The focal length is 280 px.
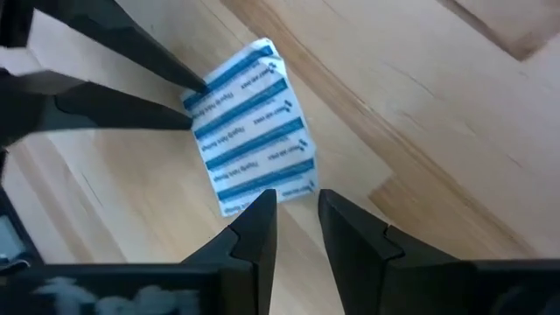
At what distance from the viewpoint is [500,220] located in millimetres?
74

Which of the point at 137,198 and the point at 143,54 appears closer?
the point at 143,54

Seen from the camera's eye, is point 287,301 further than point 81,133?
No

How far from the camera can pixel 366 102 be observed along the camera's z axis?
86 millimetres

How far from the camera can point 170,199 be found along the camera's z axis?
14.2 centimetres

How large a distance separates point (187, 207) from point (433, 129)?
109mm

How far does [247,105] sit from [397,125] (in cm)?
5.4

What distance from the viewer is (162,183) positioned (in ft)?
0.467

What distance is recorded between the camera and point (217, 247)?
0.210 ft

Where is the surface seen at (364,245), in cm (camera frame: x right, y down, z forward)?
(2.2, 2.2, 7.2)

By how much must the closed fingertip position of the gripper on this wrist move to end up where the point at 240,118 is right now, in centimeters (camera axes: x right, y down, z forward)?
(-2.5, -3.3, 0.2)

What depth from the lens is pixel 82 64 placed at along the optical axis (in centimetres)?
16.2

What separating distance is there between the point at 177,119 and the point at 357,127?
0.078 meters

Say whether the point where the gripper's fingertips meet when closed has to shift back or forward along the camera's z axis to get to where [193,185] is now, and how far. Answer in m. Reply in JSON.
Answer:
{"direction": "forward", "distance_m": 0.022}

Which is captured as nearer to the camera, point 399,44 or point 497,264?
point 497,264

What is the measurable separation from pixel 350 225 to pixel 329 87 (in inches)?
1.68

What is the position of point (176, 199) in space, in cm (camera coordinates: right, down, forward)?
(-5.0, 2.1, 13.9)

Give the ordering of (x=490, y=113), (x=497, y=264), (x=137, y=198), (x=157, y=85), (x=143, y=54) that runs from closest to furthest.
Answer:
1. (x=497, y=264)
2. (x=490, y=113)
3. (x=143, y=54)
4. (x=157, y=85)
5. (x=137, y=198)

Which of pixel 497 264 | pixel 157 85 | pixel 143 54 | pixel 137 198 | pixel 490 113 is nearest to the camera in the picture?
pixel 497 264

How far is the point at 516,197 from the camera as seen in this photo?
72mm

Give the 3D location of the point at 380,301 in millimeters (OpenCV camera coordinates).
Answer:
(24, 34, 66)

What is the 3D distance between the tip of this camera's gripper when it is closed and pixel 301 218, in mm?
6

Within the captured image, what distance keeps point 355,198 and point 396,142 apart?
22mm

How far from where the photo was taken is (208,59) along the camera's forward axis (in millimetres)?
113

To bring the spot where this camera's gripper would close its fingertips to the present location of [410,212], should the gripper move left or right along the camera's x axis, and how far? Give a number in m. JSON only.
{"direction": "right", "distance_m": 0.029}

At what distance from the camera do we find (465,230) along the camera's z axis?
79 mm
